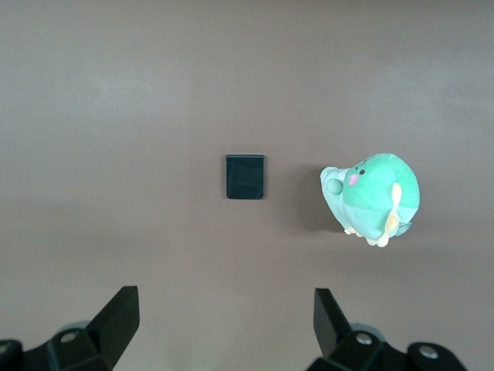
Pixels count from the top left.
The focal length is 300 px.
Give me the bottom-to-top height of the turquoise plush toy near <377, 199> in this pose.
Its top is 7.3 inches up.
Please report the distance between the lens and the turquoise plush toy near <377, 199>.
Approximately 15.7 inches.
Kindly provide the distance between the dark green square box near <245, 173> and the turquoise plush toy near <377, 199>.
Just about 10.0 inches.
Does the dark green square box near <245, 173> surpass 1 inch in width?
Yep.
